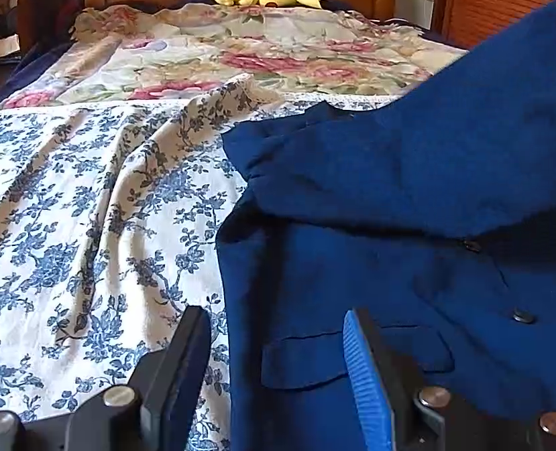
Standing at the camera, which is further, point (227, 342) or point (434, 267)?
point (434, 267)

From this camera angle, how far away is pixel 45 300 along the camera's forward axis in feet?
0.962

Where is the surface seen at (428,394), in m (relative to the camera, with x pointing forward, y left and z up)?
(0.075, -0.030, -0.035)

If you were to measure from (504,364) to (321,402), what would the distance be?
13.5cm

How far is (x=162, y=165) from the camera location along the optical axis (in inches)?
19.33

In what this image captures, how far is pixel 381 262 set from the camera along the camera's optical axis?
1.105ft

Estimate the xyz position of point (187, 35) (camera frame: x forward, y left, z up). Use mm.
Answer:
(1259, 306, 638)

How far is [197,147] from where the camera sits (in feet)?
1.796

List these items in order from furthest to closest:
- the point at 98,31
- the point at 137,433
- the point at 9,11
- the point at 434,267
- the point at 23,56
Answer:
the point at 9,11 → the point at 98,31 → the point at 23,56 → the point at 434,267 → the point at 137,433

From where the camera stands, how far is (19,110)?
652mm

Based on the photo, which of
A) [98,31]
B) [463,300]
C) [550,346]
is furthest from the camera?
[98,31]

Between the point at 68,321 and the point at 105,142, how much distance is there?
13.07 inches

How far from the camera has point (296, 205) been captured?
38.2 cm

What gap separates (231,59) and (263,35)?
44.1 cm

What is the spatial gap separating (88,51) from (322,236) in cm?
101.0

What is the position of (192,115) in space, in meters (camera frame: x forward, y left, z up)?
(0.588, 0.127, 0.163)

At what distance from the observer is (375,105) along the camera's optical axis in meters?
0.723

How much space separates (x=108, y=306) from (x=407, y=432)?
0.280 metres

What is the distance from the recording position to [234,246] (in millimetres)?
349

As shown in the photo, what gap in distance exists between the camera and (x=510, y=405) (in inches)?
8.31

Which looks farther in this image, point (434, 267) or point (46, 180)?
point (46, 180)

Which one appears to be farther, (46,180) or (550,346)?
(46,180)

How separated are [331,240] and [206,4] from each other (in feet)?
4.775
